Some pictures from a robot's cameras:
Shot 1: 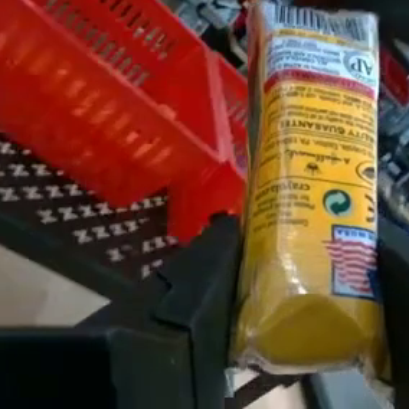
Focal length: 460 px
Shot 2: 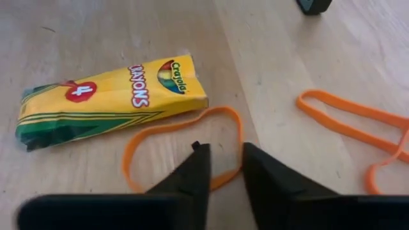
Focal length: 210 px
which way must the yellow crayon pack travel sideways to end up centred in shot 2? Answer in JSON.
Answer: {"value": "right"}
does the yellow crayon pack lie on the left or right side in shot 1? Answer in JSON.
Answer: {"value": "right"}
